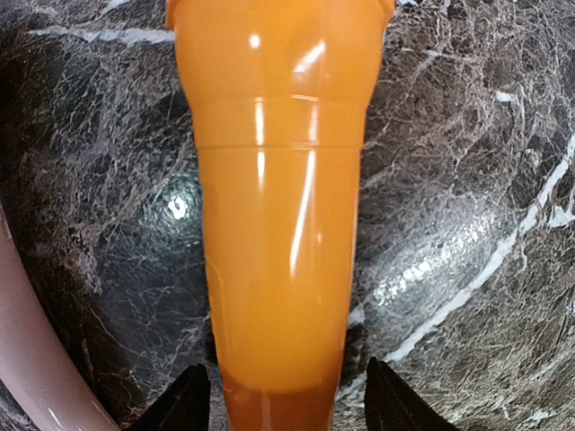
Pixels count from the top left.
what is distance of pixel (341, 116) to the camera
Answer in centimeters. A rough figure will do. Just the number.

6

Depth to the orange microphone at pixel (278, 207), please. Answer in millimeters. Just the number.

65

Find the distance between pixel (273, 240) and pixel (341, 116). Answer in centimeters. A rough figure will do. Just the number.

3

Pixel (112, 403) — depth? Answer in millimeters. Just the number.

109

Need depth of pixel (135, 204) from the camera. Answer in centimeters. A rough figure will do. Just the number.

9

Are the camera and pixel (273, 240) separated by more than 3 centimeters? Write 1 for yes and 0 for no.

1

